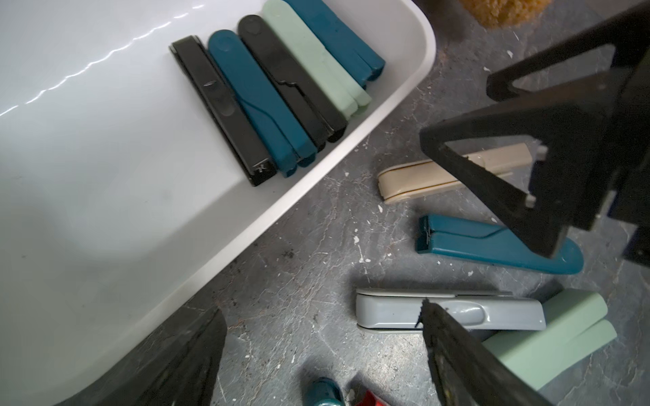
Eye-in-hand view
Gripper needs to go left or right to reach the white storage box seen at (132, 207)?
left

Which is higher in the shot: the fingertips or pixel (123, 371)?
the fingertips

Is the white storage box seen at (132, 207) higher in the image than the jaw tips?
yes

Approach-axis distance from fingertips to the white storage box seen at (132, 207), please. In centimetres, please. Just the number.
10

